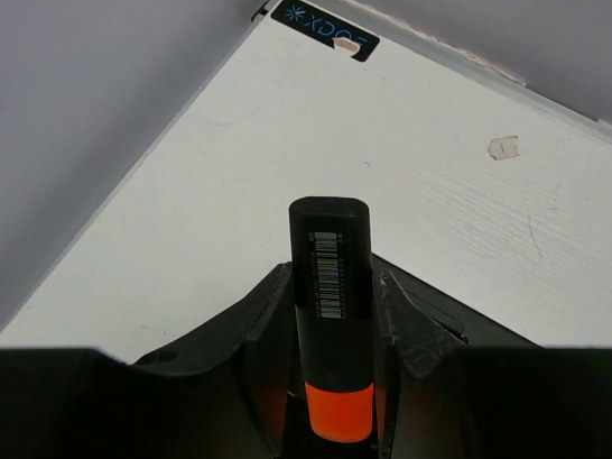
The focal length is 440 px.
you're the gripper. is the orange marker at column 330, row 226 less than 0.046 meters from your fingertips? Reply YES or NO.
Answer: YES
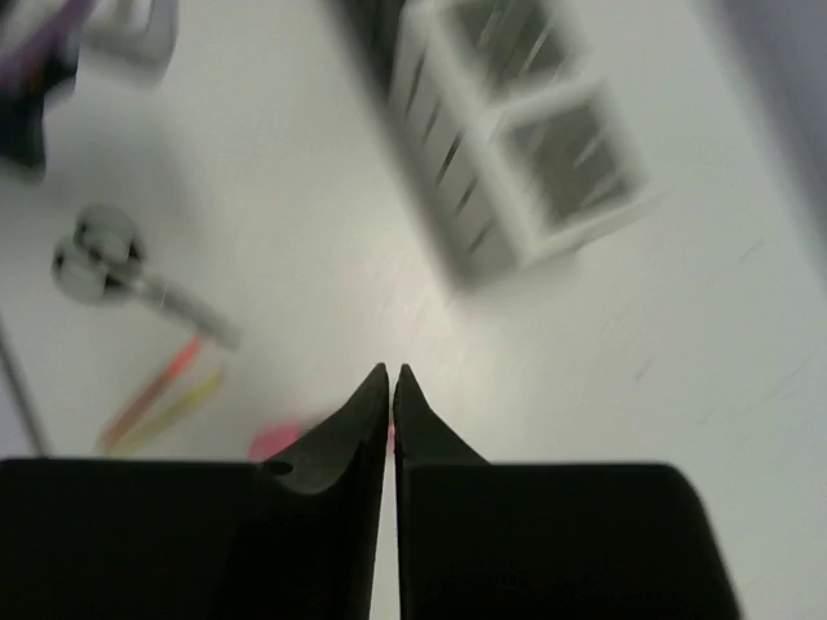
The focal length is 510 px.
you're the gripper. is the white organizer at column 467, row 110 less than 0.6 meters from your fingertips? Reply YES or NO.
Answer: YES
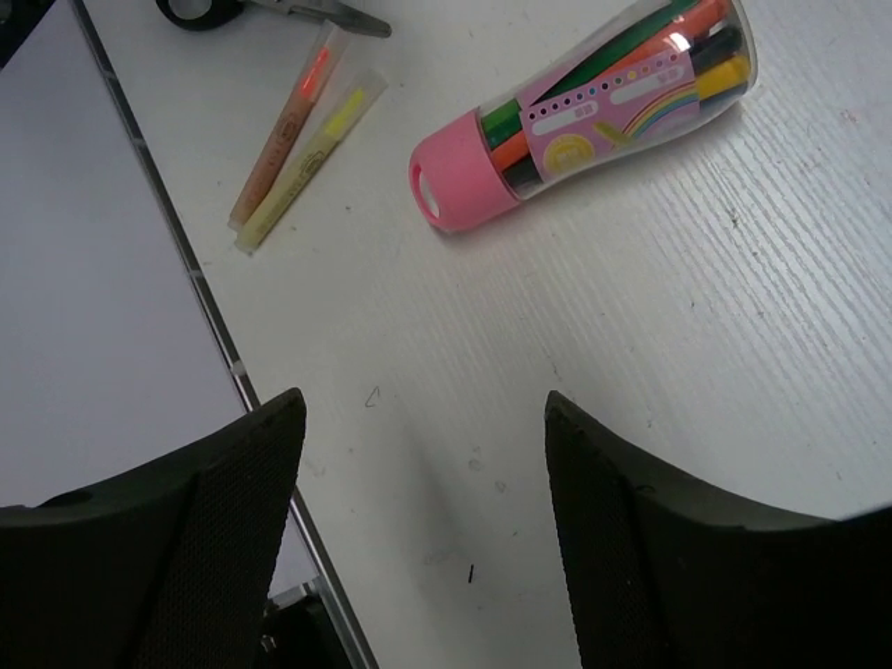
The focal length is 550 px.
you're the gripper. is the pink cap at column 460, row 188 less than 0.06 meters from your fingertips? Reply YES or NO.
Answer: NO
